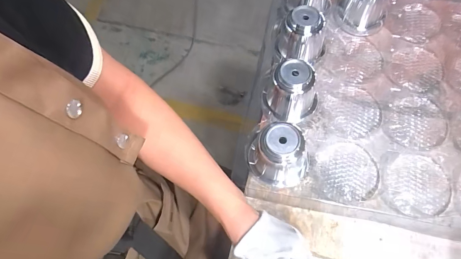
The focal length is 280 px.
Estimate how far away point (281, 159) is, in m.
0.362
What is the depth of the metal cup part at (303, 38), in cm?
47.1
